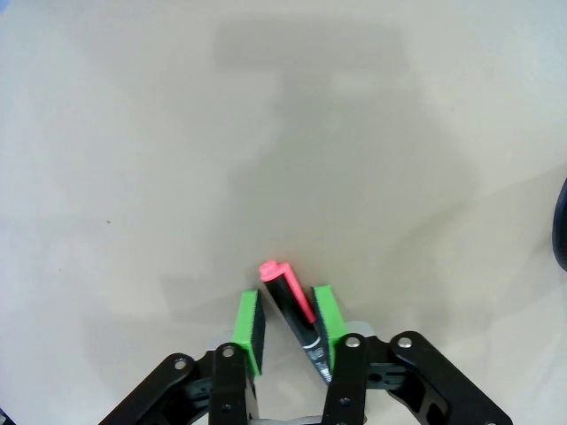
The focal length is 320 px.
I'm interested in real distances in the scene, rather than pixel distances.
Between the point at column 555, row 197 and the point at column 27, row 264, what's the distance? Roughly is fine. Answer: 33cm
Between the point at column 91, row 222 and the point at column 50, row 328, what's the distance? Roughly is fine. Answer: 11cm
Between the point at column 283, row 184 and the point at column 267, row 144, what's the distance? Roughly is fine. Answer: 2cm
